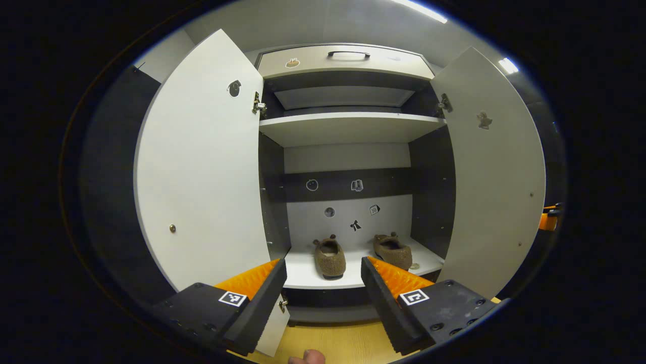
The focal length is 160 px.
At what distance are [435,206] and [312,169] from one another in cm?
46.0

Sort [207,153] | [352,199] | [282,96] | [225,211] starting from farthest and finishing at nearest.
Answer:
[352,199] → [282,96] → [225,211] → [207,153]

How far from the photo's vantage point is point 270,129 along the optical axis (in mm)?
391

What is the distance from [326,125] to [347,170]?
0.247 metres

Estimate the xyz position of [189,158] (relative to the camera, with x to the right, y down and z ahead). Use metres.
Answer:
(-0.151, -0.033, 0.134)

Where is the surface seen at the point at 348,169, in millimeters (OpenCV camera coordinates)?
(98, -63, 597)

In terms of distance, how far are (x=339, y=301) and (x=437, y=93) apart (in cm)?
83.5

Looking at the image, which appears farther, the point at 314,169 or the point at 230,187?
the point at 314,169

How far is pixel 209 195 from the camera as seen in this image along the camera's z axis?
0.561 ft

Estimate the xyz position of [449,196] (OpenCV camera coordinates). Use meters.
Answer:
(0.349, 0.038, 0.344)

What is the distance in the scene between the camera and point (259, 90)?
0.312 m

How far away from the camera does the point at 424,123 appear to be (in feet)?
1.155

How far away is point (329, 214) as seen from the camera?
600 millimetres

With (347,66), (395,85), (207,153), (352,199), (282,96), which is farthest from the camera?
(352,199)

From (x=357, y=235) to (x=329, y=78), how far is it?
2.046 ft

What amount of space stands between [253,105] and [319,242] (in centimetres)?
48.5

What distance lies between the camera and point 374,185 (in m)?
0.590

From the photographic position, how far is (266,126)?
14.25 inches

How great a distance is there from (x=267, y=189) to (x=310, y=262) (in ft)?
0.962

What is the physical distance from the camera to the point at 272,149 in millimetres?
485

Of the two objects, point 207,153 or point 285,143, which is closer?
point 207,153

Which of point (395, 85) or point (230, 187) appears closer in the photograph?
point (230, 187)

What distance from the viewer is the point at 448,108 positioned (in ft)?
0.943
